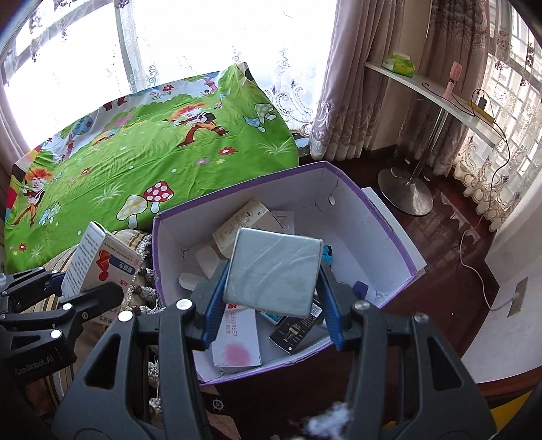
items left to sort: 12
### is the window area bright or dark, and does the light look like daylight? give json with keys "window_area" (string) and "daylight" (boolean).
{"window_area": "bright", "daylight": true}

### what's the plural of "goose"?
geese

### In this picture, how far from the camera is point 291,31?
Its depth is about 0.668m.

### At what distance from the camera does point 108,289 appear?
It's roughly 0.101m from the lens.

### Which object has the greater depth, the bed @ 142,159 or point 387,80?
Point 387,80 sits farther back.

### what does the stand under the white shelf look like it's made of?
shiny metal

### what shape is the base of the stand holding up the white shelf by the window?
it's a round, flat disc.

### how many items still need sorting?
12 items

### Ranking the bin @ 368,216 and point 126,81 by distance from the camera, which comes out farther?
Point 126,81 is the farther one.

